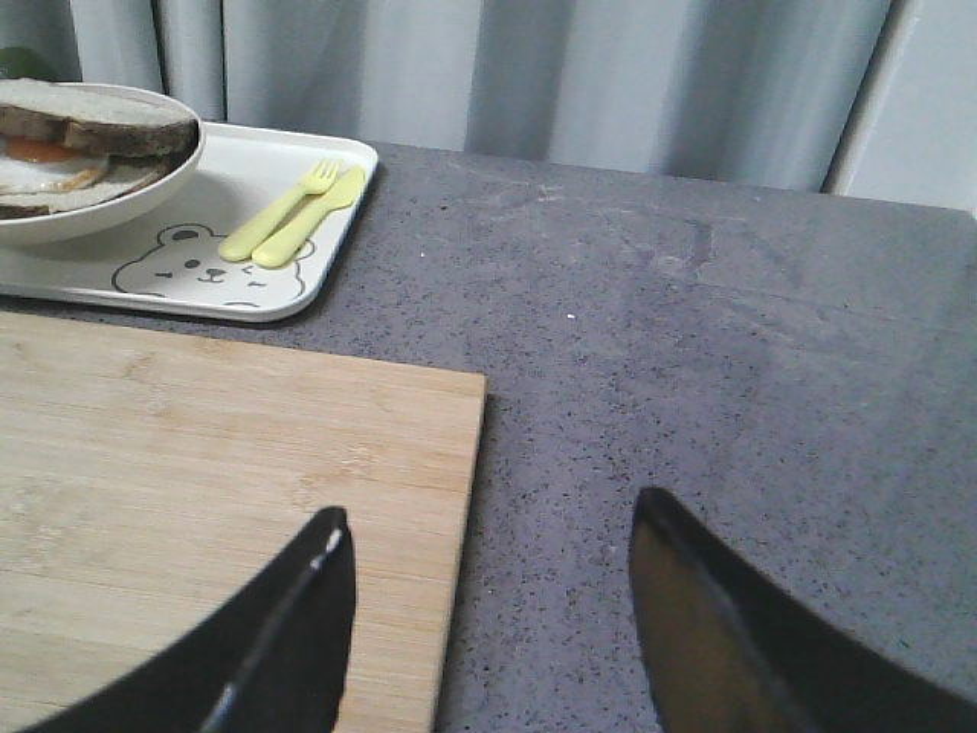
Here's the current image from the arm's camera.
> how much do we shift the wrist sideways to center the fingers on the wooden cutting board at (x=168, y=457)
Left 0.143 m
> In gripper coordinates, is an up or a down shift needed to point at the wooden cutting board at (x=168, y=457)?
Down
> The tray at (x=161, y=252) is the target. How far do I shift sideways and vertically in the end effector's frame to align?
Left 0.215 m and down 0.043 m
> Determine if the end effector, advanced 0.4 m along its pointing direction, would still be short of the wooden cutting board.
Nope
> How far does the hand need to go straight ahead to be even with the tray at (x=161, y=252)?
0.381 m
